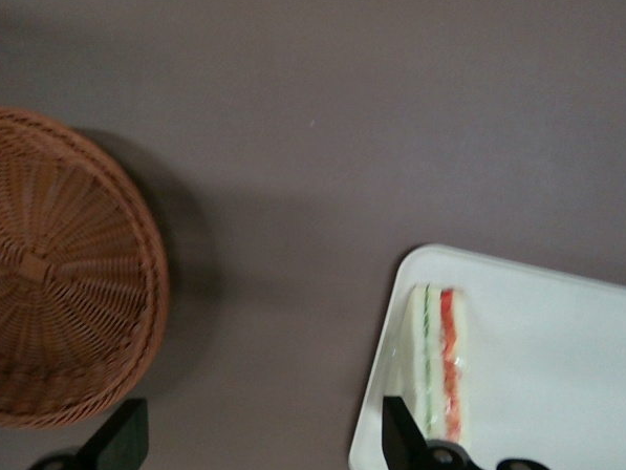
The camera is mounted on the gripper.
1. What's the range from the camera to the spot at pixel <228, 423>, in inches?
17.0
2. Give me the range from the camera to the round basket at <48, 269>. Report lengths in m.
0.405
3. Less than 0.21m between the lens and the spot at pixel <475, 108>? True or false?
False.
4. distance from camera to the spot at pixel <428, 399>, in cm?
32.4
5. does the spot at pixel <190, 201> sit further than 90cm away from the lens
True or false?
False.
